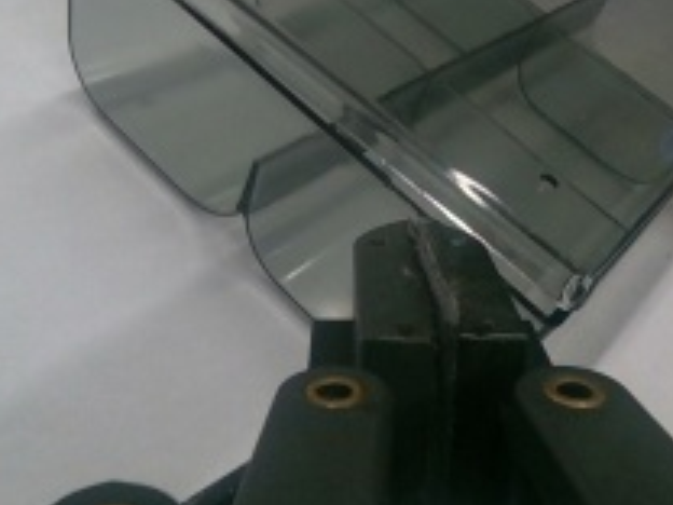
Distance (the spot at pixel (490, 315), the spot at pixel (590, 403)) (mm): 16
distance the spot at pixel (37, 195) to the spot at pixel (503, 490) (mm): 117
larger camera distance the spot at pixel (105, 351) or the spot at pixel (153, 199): spot at pixel (153, 199)
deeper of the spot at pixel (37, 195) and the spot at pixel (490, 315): spot at pixel (37, 195)
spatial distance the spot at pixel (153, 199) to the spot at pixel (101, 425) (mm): 56
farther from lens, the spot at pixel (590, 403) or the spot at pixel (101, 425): spot at pixel (101, 425)
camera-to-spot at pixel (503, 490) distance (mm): 77
